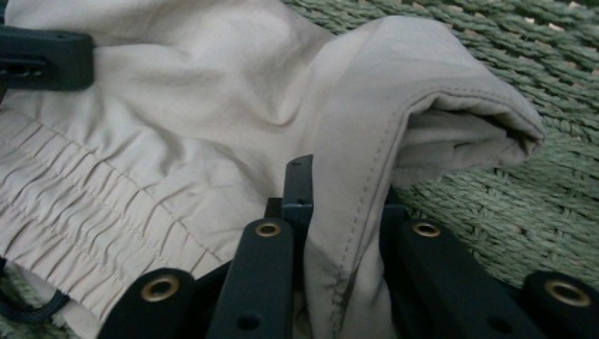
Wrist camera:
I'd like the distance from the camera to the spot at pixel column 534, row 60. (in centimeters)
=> 12.6 cm
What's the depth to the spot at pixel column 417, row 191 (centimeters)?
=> 14.5 cm
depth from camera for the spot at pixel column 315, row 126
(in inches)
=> 4.9 in
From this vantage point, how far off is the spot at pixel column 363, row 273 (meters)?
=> 0.070 m
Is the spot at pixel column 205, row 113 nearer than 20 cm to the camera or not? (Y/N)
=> Y
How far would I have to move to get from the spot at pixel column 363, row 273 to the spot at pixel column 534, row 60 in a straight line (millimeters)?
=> 122 mm
